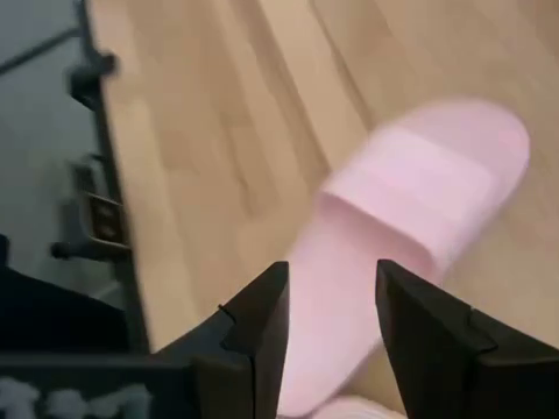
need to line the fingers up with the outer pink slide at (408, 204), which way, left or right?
The outer pink slide at (408, 204)? right.
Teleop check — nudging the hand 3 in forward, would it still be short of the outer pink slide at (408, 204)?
yes
